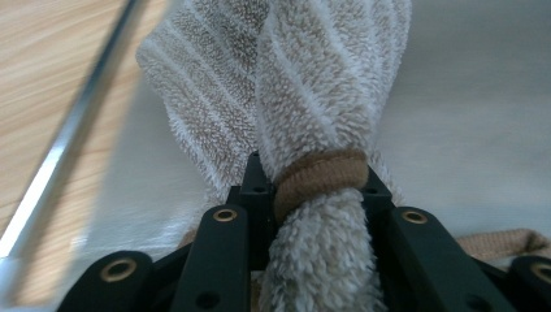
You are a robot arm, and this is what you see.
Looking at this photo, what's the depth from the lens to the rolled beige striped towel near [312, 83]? 3.5 inches
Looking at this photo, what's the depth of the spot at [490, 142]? 4.7 inches
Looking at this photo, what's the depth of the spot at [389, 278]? 2.7 inches
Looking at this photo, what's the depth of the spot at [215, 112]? 4.9 inches
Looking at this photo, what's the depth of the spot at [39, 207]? 5.1 inches
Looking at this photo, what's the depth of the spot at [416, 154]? 4.7 inches
